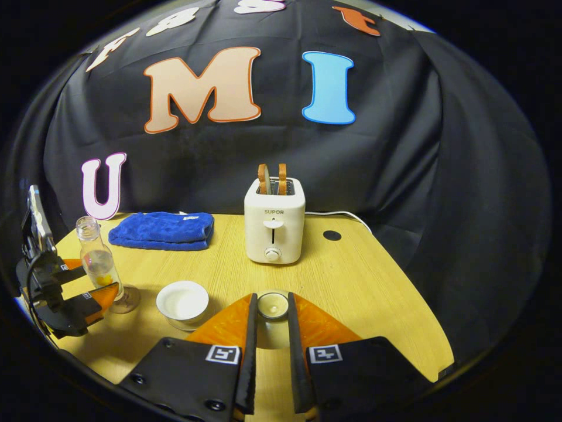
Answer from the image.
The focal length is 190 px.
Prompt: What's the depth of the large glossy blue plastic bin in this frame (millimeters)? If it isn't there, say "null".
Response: null

